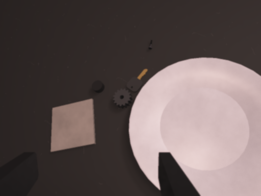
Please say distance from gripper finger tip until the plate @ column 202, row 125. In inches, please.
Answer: 9.0in
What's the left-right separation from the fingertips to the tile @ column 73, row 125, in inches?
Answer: 3.4in to the left
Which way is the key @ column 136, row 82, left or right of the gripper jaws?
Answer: right
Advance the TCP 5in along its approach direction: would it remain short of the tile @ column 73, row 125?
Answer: yep
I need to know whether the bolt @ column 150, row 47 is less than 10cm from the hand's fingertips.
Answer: nope
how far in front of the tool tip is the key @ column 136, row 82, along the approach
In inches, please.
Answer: 10.1in
